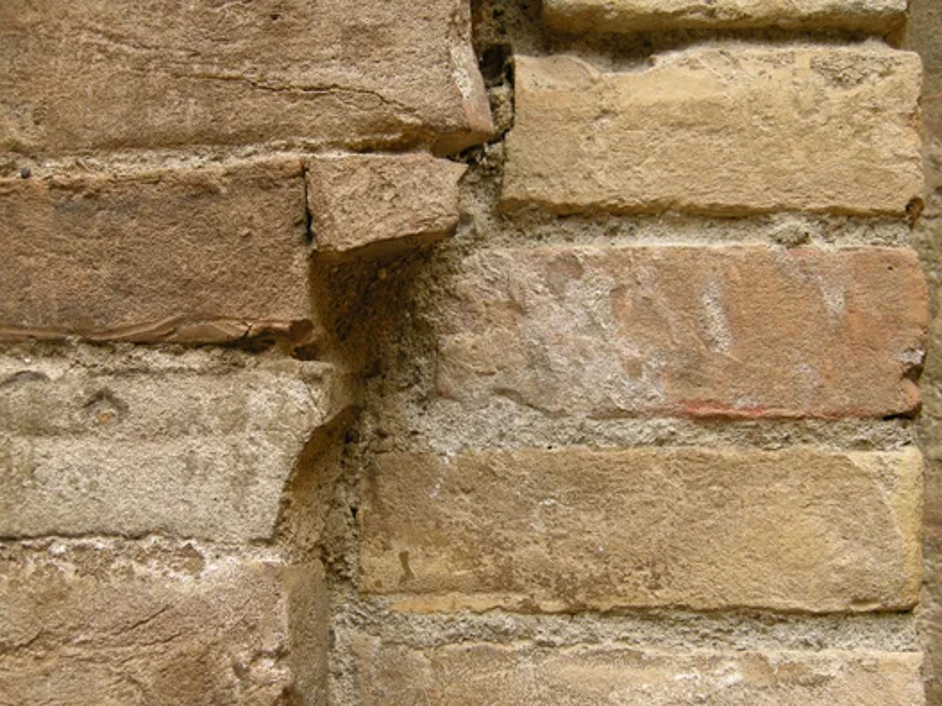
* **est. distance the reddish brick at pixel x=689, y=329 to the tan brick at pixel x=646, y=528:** 7.0 centimetres
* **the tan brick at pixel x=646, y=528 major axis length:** 19.0 centimetres
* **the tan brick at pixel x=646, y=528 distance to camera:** 55.1 centimetres
